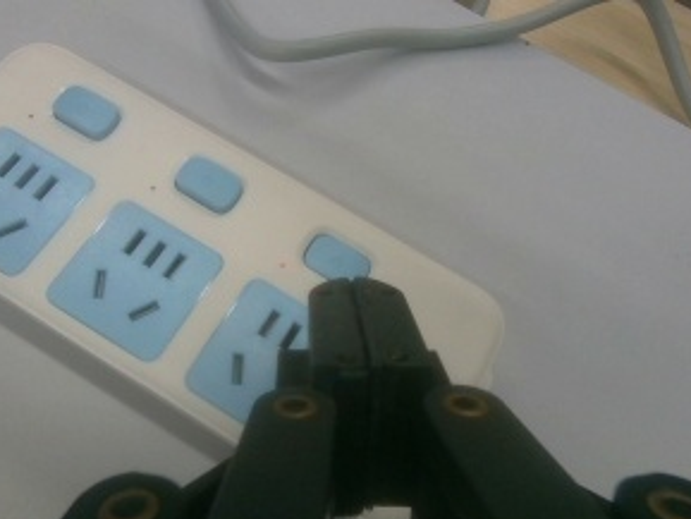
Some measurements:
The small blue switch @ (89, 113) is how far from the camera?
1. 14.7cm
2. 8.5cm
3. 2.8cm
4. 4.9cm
1.
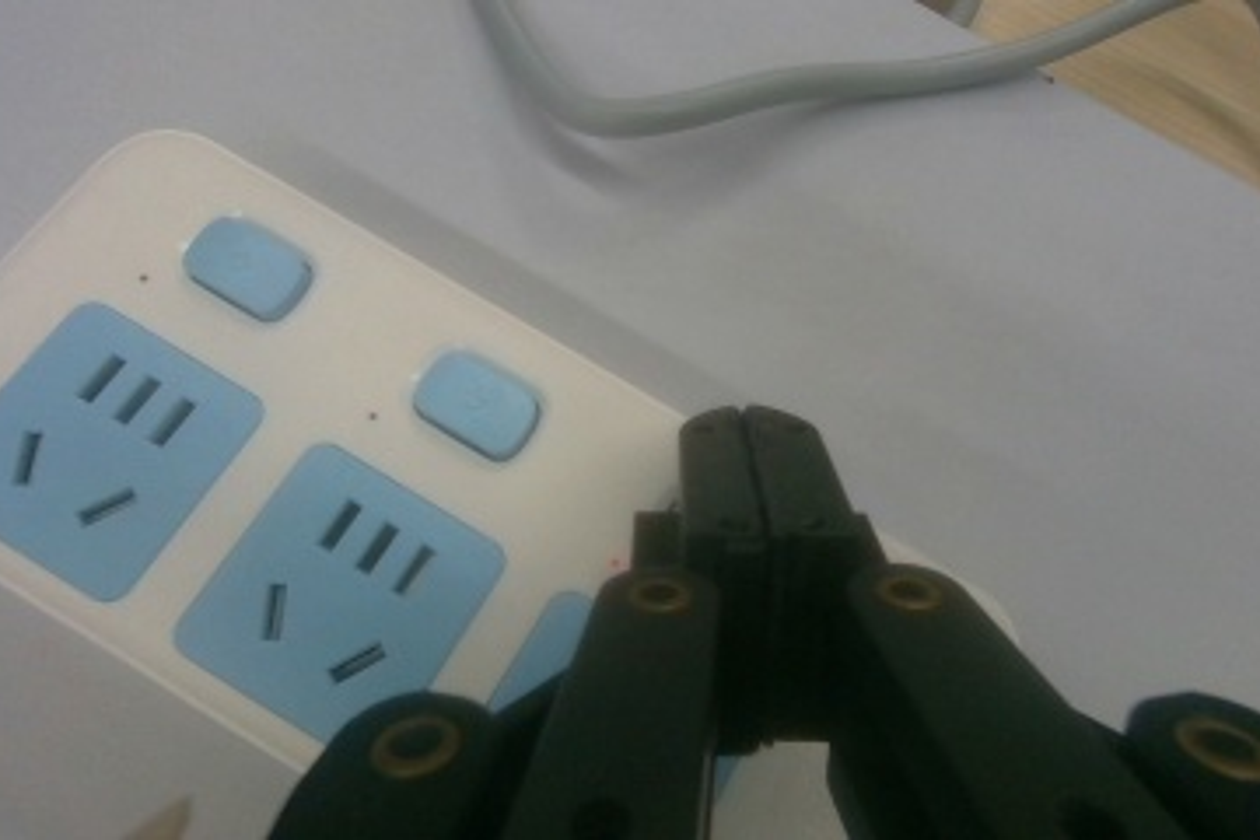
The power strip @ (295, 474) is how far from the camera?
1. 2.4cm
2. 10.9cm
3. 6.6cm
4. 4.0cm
2.
